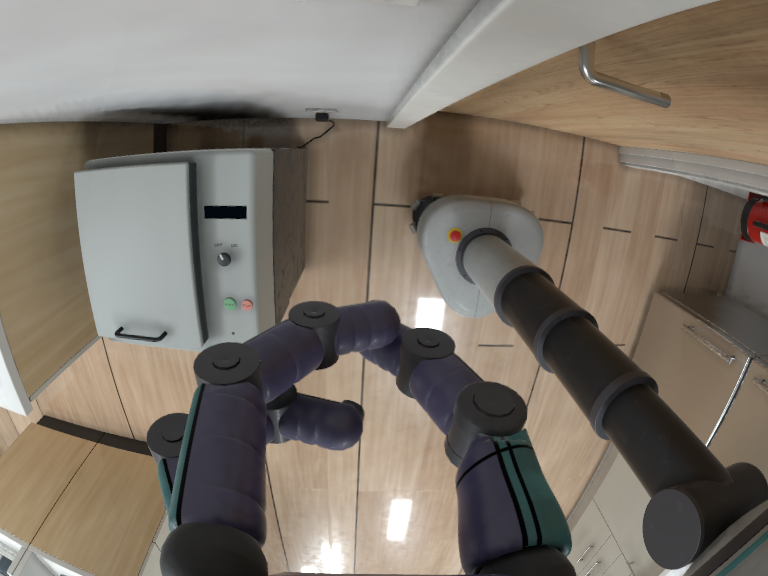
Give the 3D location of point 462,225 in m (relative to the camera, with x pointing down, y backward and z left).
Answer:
(-0.187, -1.119, -0.235)

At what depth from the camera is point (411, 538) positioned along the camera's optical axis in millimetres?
2072

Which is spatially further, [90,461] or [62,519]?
[90,461]

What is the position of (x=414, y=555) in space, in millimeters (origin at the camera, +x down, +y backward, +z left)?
(1827, -2161, -208)

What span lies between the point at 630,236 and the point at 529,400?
89.8 centimetres

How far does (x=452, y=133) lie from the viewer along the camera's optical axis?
126.1 centimetres

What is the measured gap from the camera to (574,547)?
1879 millimetres

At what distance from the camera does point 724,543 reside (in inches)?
6.98

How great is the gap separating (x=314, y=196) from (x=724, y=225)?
2.029 m

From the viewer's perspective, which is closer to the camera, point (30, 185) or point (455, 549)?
point (30, 185)

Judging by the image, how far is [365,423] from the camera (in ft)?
5.549

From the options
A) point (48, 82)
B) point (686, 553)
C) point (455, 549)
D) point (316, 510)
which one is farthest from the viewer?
point (455, 549)

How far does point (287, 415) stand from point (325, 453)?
74.03 inches

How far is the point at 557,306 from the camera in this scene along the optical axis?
2.107 feet

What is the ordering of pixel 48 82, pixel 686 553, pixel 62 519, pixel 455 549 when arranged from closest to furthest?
pixel 686 553, pixel 48 82, pixel 62 519, pixel 455 549

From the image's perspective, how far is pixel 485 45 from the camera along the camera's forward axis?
22.0 cm

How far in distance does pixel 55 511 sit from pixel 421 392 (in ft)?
7.073

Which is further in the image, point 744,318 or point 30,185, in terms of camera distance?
point 744,318

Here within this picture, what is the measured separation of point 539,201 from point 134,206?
4.333ft

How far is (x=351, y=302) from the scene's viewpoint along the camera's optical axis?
1.473 meters

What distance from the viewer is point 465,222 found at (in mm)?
1116

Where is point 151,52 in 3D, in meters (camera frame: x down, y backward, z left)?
(-0.236, -0.282, 0.233)

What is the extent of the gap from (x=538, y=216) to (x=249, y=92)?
114.5cm
